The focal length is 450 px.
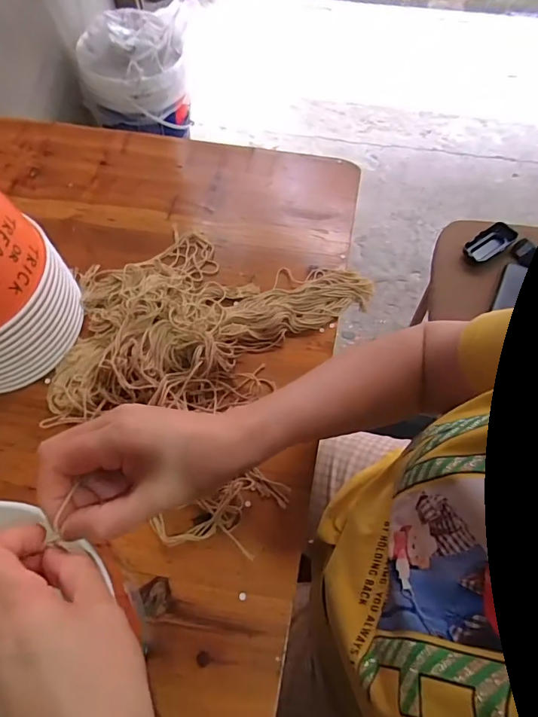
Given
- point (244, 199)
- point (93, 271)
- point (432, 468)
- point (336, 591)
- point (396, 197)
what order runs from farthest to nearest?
point (396, 197) > point (244, 199) > point (93, 271) > point (336, 591) > point (432, 468)

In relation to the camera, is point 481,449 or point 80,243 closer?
point 481,449

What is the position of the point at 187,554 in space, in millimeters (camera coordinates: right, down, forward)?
(-68, 166, 383)

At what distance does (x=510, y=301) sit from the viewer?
759 millimetres

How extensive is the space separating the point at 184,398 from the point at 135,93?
43.18 inches

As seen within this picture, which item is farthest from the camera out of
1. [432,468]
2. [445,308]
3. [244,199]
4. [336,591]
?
[445,308]

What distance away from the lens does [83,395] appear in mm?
421

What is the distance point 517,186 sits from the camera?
59.49 inches

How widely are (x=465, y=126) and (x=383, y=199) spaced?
51.4cm

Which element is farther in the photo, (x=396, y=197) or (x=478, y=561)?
(x=396, y=197)

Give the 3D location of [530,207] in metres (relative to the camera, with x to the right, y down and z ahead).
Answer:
(0.845, -0.487, 1.462)

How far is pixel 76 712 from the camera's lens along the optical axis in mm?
182

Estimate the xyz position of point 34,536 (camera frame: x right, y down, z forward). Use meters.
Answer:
(-0.128, 0.097, 0.247)

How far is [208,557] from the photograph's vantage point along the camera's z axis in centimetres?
38.1

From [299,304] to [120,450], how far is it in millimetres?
276

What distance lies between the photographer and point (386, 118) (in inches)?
64.41

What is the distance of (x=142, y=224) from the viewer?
54.6 cm

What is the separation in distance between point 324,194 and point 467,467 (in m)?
0.401

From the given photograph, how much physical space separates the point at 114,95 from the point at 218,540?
4.109ft

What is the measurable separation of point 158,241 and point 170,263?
35 millimetres

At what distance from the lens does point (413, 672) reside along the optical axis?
0.794 feet

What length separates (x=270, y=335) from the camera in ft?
1.534

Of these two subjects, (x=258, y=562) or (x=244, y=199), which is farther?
(x=244, y=199)
